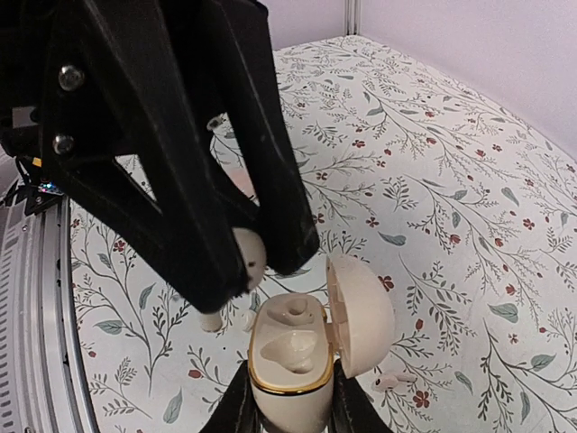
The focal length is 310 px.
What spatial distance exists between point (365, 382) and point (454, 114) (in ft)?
1.379

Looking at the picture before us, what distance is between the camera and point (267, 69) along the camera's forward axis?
7.4 centimetres

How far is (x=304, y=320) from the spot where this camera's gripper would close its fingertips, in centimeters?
2.6

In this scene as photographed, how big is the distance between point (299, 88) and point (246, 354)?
16.70 inches

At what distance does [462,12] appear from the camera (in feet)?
1.455

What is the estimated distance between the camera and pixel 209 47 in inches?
2.81

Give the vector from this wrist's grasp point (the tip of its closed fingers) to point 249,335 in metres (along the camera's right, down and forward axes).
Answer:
(-0.033, 0.044, 0.139)

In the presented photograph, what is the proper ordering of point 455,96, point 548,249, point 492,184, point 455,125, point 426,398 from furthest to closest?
1. point 455,96
2. point 455,125
3. point 492,184
4. point 548,249
5. point 426,398

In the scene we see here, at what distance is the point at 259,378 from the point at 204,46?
0.287ft

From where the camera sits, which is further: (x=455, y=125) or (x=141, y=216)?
(x=455, y=125)

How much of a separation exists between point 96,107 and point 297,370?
84mm

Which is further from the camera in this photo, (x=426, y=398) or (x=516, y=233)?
(x=516, y=233)

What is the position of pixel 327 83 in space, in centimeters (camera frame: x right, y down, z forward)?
(6.8, -23.0, 50.3)

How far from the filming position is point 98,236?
308 millimetres

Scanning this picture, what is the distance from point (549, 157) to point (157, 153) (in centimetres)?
53.2

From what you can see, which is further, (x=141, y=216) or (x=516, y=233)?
(x=516, y=233)

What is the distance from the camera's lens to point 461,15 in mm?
451

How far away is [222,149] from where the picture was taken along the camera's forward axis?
392mm

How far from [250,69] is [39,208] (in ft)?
1.437

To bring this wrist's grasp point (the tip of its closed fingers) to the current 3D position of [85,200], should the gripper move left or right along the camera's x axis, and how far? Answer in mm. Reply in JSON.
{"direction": "left", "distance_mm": 54}

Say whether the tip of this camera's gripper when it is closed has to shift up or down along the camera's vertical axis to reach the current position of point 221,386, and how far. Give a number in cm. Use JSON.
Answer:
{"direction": "down", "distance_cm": 7.8}

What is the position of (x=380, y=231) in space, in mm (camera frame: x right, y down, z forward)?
(90, 16, 291)

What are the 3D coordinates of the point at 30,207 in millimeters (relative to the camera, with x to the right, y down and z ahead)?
(-376, -11, 336)

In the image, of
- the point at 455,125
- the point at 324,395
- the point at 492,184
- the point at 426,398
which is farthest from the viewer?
the point at 455,125

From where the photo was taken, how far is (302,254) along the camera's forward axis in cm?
6.8

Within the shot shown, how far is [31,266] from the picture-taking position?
11.12 inches

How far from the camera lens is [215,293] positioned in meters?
0.051
